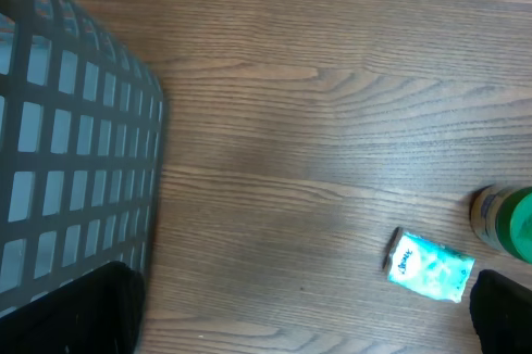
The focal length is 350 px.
### how far forward must the claw go to be level with the teal packet at [427, 267]
Report lengths in cm. No need to be exact.
19

### Estimate how far the teal packet at [427, 267] sits to the left or right of the gripper tips. Report lengths in cm. No need to be exact. Count right as positive.
12

